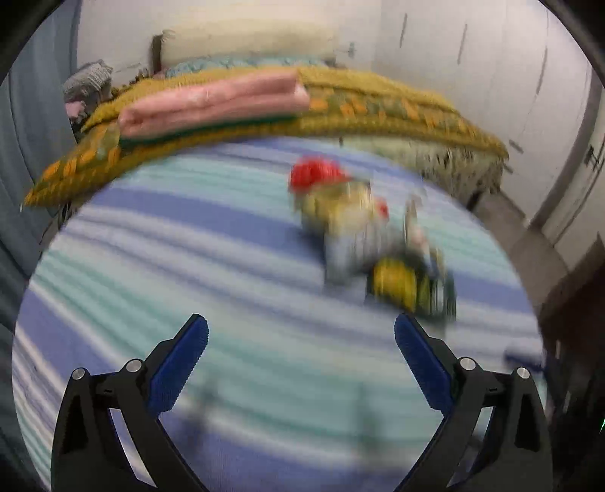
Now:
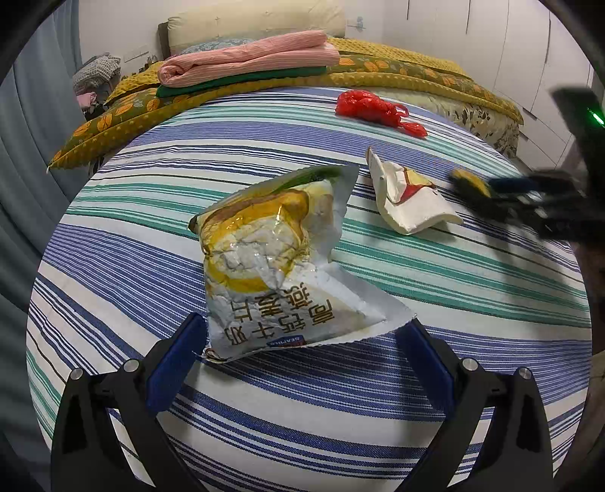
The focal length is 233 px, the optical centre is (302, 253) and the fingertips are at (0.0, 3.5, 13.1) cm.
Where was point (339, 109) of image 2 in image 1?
[293, 184]
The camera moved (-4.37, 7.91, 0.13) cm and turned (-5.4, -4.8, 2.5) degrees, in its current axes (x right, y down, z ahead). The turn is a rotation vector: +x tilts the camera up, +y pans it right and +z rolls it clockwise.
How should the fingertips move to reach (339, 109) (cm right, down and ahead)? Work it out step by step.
Match in image 1: (293, 184)
Lens distortion: too large to triangulate
Depth ~ 26.4 cm
Right of the camera ~ 5.0 cm
Down from the camera ~ -19.1 cm
From the fingertips = (right, down, depth) - fingertips = (5.0, -19.1, 26.4) - (0.0, 3.5, 13.1) = (5.0, -22.6, 13.3) cm
Between the fingers? no
